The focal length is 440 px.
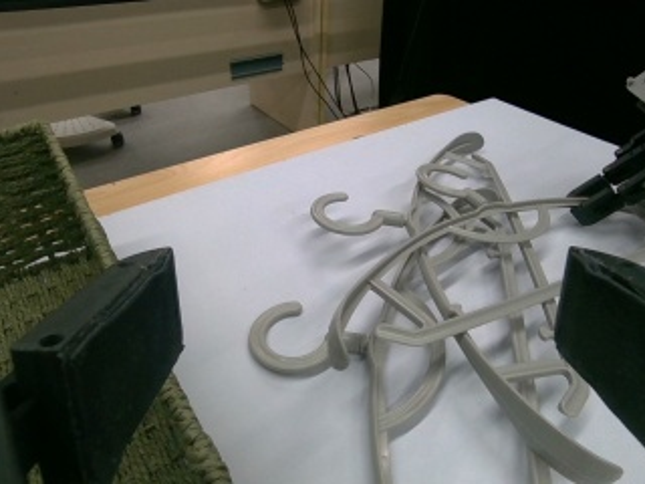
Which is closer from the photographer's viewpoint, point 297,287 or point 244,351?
point 244,351

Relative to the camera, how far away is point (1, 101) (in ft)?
3.872

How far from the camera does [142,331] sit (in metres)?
0.077

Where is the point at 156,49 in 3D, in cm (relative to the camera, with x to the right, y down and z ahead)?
(-51.5, -59.7, 134.8)

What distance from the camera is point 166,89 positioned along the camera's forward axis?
1.432m

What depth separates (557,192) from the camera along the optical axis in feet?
1.566

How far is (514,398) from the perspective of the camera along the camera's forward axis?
0.782ft

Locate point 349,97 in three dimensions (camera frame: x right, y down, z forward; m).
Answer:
(0.125, -0.662, 2.006)

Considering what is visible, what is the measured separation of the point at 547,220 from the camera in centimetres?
39.6

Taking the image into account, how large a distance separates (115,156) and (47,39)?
0.628m

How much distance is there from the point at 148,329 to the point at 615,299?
0.083 m

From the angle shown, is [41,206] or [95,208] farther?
[95,208]

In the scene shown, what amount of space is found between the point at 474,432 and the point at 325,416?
8.9cm

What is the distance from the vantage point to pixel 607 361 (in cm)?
8.0

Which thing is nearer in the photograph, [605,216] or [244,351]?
[244,351]

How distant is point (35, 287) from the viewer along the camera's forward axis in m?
0.334

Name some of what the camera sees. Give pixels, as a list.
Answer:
- hangers (440, 293)

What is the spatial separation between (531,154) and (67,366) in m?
0.588
